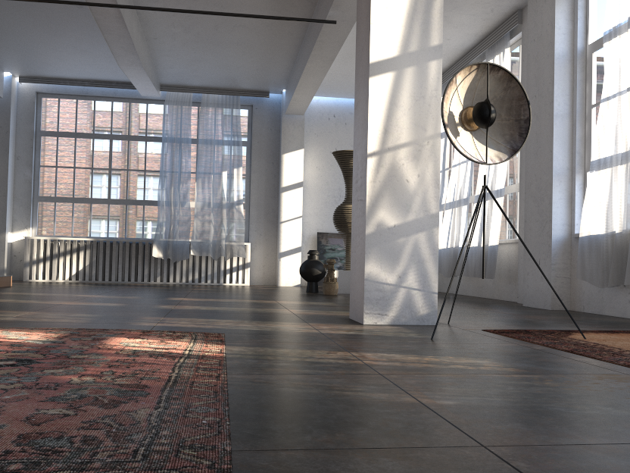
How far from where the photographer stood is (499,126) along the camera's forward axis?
4.94 m

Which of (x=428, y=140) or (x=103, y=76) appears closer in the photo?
(x=428, y=140)

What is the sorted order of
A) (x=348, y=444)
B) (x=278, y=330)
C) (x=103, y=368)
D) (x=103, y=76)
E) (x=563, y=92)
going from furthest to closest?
(x=103, y=76), (x=563, y=92), (x=278, y=330), (x=103, y=368), (x=348, y=444)

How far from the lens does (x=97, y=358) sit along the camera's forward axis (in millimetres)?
2937

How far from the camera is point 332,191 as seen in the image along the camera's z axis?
559 inches

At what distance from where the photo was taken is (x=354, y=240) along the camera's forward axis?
5.56 metres

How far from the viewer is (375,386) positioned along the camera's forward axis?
2.47m

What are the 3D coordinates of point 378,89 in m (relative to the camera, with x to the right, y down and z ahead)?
(0.50, -1.14, 5.21)

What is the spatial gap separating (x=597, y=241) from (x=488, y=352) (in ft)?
12.5

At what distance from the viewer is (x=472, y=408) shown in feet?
6.99

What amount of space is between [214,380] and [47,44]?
10.2m

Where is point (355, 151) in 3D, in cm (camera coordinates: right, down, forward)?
(34, -72, 565)

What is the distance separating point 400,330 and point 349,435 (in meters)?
3.02

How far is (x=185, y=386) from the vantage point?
2364mm

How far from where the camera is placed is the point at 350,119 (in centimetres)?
1430

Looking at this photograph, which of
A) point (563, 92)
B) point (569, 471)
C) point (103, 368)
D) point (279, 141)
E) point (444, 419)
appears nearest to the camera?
point (569, 471)

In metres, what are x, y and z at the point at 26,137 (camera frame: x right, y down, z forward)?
(-5.70, -1.95, 13.38)

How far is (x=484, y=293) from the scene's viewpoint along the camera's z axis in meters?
10.3

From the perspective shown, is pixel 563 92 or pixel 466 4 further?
pixel 466 4

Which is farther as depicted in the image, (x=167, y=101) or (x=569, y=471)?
(x=167, y=101)

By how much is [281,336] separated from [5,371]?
1849 millimetres

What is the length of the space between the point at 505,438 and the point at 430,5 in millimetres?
4266

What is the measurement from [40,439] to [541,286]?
6991 mm
